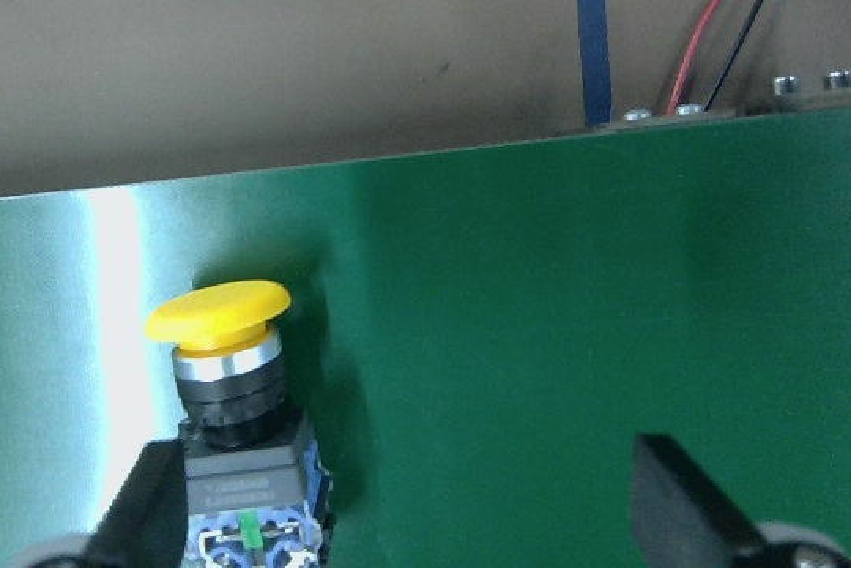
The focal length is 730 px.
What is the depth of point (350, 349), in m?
0.22
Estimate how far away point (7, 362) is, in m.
0.23
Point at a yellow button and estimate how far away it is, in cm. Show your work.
Location: (222, 319)
Endpoints: (145, 334), (289, 305)
Apparent span = √((289 - 145)² + (334 - 305)²) = 147 px
True span ≈ 4.0 cm
Depth = focal length × true span / apparent span = 730 × 4.0 / 147 = 19.9 cm
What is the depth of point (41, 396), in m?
0.23
